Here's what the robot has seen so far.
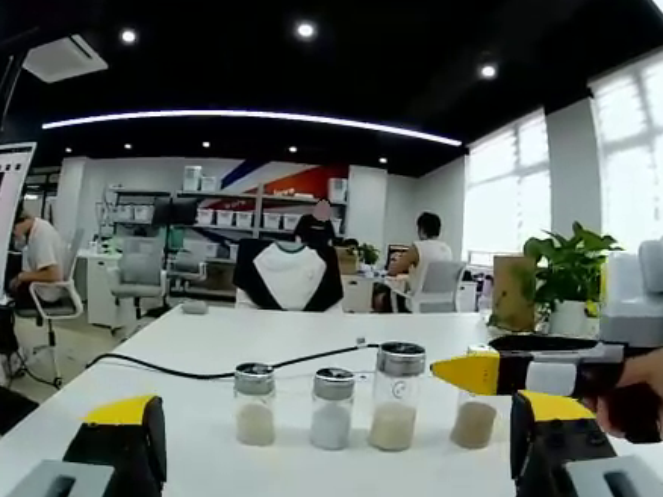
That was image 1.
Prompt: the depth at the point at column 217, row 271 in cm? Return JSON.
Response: {"result_cm": 438}

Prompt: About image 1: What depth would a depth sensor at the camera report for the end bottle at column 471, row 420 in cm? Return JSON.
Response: {"result_cm": 30}

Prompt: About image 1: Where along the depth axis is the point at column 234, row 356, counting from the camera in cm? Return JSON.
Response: {"result_cm": 57}

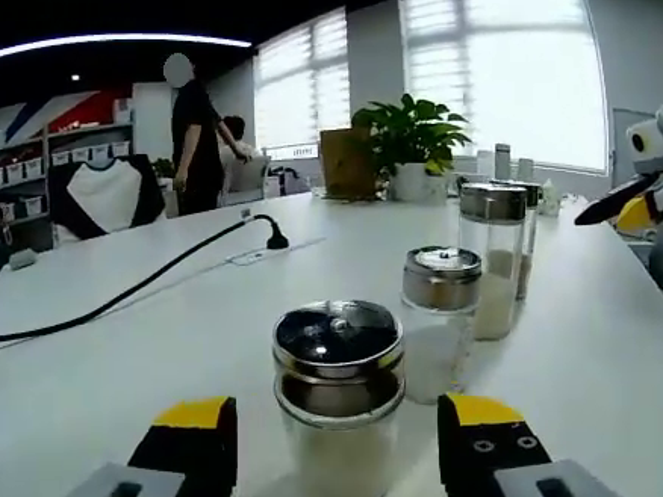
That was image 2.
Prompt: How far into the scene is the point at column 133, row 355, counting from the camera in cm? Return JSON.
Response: {"result_cm": 22}

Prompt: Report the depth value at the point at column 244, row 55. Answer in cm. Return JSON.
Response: {"result_cm": 395}

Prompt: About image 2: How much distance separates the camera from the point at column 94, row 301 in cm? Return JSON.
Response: {"result_cm": 32}

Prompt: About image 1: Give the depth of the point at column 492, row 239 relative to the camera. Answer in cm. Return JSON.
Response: {"result_cm": 344}

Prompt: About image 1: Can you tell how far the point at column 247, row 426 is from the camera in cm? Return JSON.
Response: {"result_cm": 30}

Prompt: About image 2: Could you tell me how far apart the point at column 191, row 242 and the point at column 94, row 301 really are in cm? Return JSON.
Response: {"result_cm": 29}

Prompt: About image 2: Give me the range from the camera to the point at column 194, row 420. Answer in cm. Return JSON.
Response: {"result_cm": 8}

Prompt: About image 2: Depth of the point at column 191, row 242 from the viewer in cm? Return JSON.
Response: {"result_cm": 60}

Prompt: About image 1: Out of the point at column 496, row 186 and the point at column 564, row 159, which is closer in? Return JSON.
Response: {"result": "point at column 564, row 159"}

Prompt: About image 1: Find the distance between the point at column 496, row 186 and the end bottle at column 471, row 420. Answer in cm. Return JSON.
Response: {"result_cm": 377}

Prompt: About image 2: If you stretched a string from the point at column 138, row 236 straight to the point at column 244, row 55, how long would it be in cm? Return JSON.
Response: {"result_cm": 439}

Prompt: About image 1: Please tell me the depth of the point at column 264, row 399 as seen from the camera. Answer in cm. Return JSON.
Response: {"result_cm": 30}

